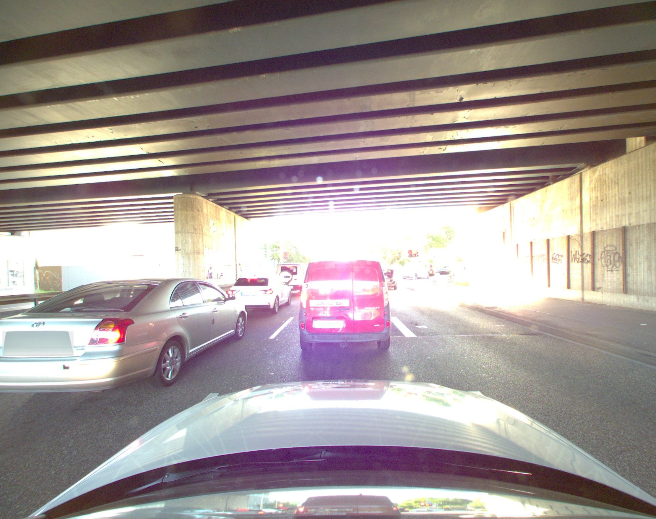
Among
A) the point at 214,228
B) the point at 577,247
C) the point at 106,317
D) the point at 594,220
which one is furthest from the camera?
the point at 214,228

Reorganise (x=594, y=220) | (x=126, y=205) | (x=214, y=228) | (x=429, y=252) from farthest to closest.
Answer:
(x=429, y=252)
(x=126, y=205)
(x=214, y=228)
(x=594, y=220)

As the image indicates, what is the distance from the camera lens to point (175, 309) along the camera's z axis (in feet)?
13.8

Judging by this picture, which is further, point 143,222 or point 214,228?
point 143,222

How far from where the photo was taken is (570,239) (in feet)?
34.0

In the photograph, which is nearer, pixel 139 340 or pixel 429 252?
pixel 139 340

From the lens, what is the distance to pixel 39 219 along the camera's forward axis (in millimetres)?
20449

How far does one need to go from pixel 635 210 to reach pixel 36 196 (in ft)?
81.8

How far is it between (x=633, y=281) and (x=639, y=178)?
2.93 metres

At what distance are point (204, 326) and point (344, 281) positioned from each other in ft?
8.16

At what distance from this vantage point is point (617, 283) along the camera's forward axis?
8.48 m

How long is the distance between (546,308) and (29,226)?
1241 inches

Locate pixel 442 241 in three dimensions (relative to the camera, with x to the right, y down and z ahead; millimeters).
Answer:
(27773, -4323, 68297)

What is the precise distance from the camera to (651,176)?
7540 millimetres

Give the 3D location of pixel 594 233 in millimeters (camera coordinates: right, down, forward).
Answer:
(9006, -877, 9296)

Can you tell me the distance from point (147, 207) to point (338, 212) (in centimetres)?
1111

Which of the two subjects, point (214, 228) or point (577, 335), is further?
point (214, 228)

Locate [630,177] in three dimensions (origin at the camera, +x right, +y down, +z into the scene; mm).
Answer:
(8941, -2382, 8135)

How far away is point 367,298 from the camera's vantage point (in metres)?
5.14

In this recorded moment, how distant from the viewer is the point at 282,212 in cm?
1904

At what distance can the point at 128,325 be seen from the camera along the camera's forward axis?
3.34m

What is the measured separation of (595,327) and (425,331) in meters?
3.64

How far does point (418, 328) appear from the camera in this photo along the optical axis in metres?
7.30
